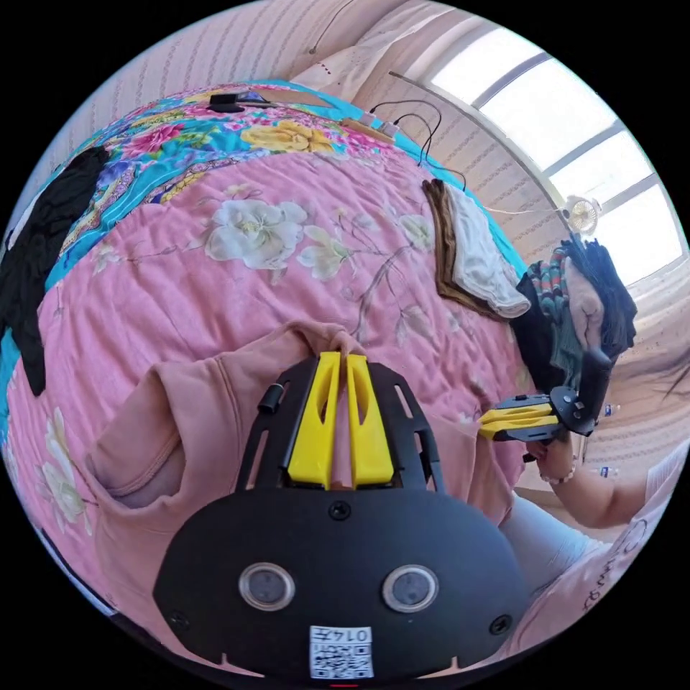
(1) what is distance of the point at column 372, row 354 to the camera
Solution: 8.4 in.
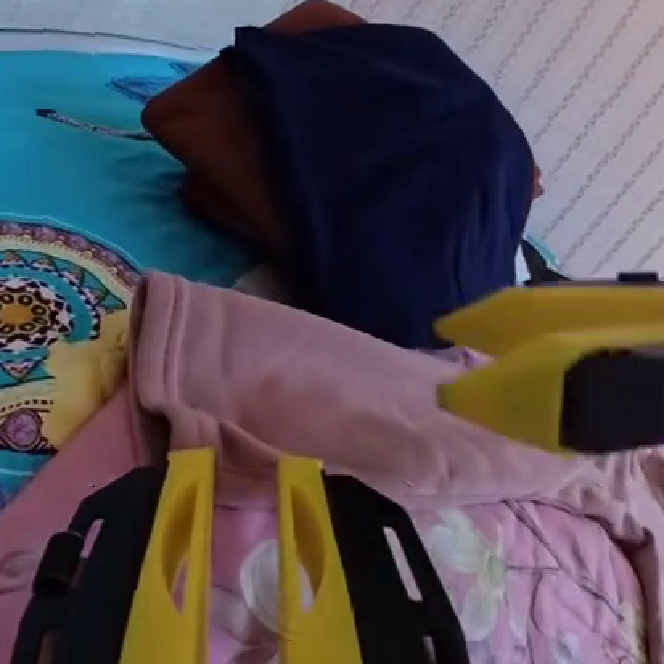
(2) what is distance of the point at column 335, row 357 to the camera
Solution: 9.1 in.
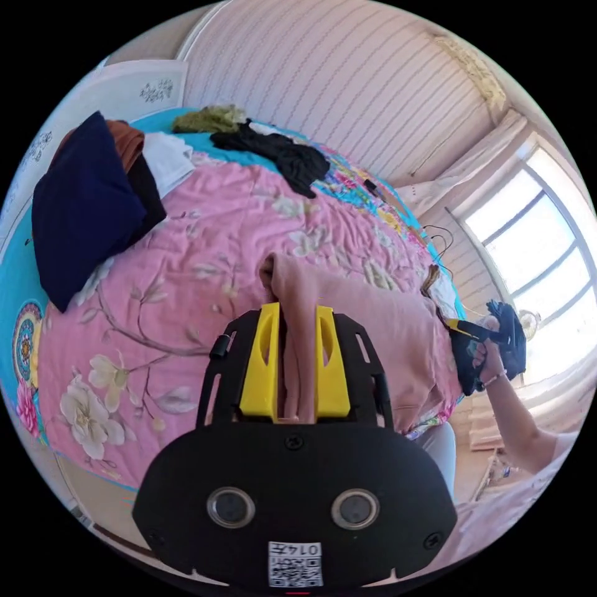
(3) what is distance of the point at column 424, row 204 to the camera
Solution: 58.1 in.
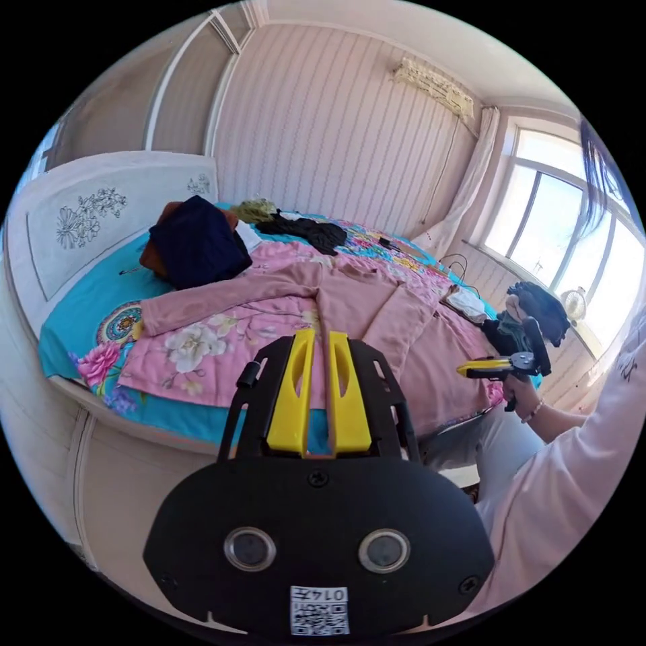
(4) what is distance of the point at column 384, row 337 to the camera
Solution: 18.0 in.
